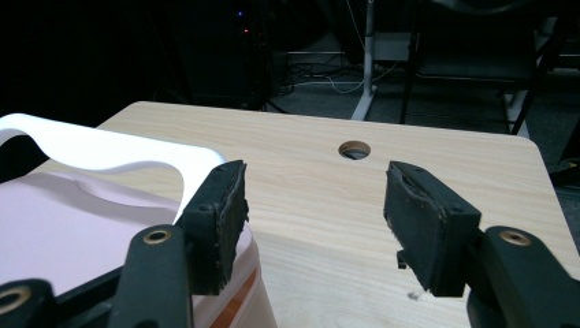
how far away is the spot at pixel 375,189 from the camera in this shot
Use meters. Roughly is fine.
0.40m.
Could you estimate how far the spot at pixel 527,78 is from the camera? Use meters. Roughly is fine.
Around 0.99m.
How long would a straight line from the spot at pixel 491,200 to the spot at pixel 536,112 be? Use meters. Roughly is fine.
Straight line: 1.56m.
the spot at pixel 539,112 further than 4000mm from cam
no
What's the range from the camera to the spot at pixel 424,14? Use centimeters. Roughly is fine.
I'd say 99cm.
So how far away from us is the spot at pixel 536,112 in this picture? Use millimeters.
Close to 1507mm.
